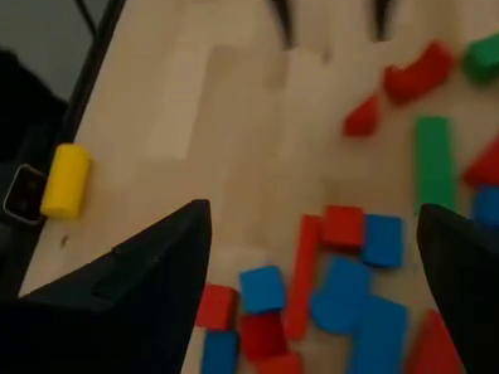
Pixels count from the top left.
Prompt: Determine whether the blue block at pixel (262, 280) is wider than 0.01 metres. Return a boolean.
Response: True

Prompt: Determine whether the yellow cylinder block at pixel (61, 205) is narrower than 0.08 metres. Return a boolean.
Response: True

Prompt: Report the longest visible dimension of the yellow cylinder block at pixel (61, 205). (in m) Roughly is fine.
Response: 0.06

